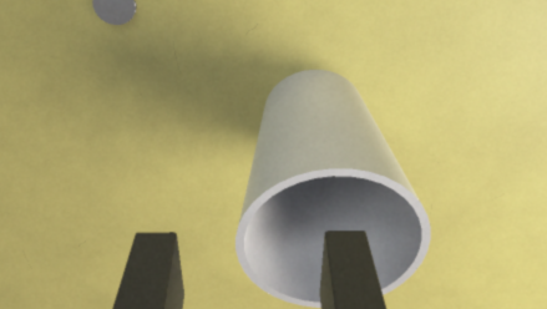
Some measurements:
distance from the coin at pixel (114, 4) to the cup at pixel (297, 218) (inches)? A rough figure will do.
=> 5in
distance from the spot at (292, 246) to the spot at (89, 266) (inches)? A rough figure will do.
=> 6in
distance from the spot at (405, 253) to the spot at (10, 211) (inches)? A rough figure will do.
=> 8in
